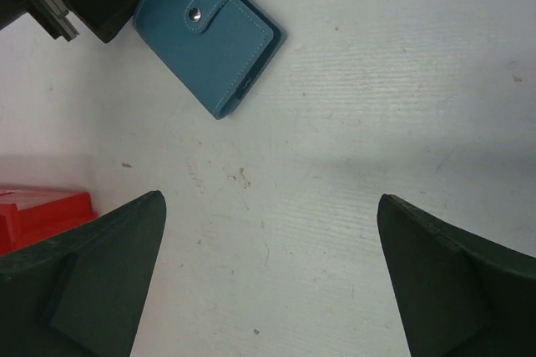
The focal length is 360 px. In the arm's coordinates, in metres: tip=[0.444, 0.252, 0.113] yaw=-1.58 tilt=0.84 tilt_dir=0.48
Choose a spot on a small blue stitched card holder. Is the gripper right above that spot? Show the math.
Small blue stitched card holder: at (210, 33)
Spot straight below the gripper: (344, 163)
Offset right in the image ≈ -0.090 m
Offset up in the image ≈ 0.085 m
Image right, in the arm's axes = (cos(yaw), sin(yaw)) = (cos(-1.58), sin(-1.58)) = (-0.009, -1.000)
Image up, in the arm's axes = (-sin(yaw), cos(yaw)) = (1.000, -0.009)
Move = offset right × image right + offset up × image up = -0.090 × (-0.009, -1.000) + 0.085 × (1.000, -0.009) = (0.086, 0.089) m
Target = tip + move = (0.444, 0.252) + (0.086, 0.089) = (0.530, 0.341) m
Distance to move = √(0.086² + 0.089²) = 0.124 m
Lined up (within 0.02 m)? 0.124 ≥ 0.02, so no
